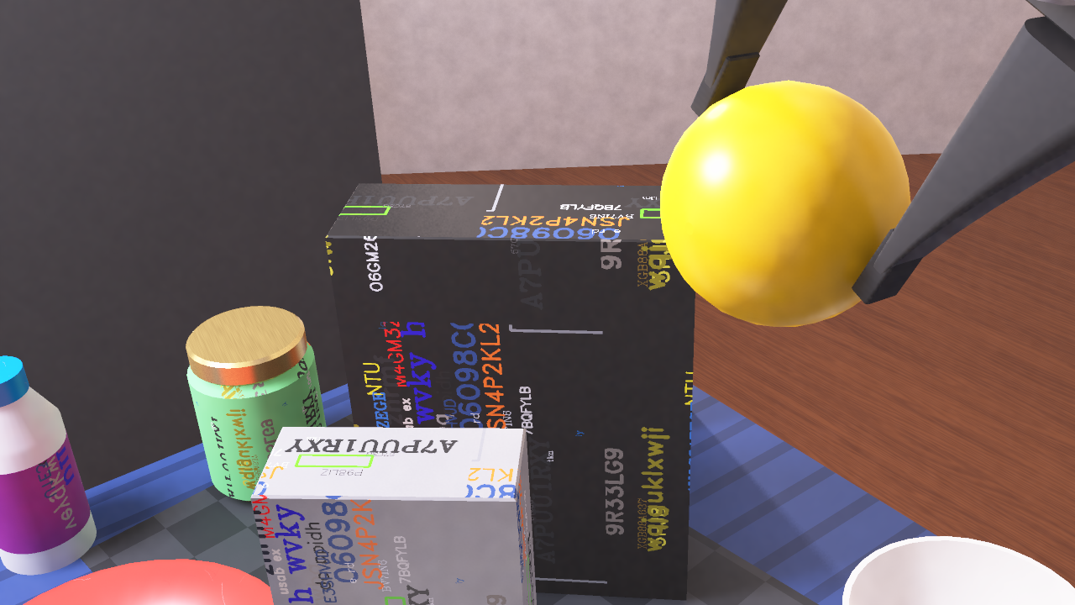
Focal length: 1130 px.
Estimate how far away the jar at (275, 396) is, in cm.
61.9
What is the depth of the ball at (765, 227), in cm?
29.2
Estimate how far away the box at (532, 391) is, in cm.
52.6
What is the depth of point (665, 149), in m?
3.412
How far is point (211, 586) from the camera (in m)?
0.579
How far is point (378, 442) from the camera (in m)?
0.390
